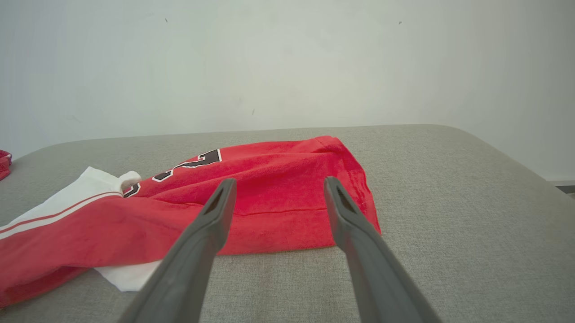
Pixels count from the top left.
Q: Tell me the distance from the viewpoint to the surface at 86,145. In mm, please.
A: approx. 483 millimeters
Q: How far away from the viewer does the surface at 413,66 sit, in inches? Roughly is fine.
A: approx. 22 inches
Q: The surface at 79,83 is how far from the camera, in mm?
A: approx. 632 millimeters
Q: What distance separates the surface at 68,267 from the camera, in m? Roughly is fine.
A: approx. 0.20 meters
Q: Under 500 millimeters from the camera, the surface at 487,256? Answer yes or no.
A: yes
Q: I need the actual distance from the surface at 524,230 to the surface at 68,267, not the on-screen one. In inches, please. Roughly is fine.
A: approx. 18 inches
